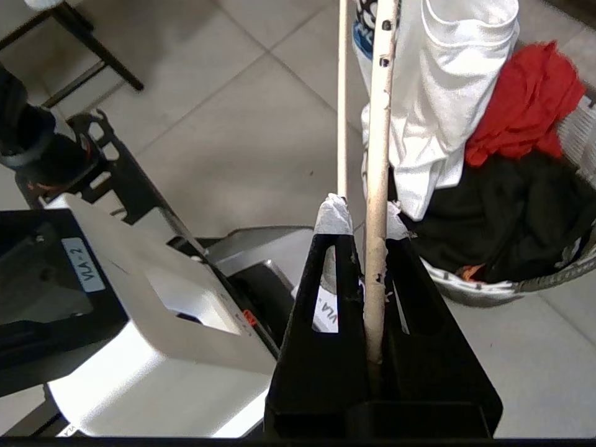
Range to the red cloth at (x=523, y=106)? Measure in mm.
556 millimetres
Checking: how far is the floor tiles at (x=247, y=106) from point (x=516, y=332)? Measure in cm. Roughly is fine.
89 centimetres
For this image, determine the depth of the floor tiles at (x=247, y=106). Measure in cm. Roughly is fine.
116 centimetres
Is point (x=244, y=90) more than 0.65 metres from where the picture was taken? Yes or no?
yes
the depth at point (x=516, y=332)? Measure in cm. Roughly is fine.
76 centimetres
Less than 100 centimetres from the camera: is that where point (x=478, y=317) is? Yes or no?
yes
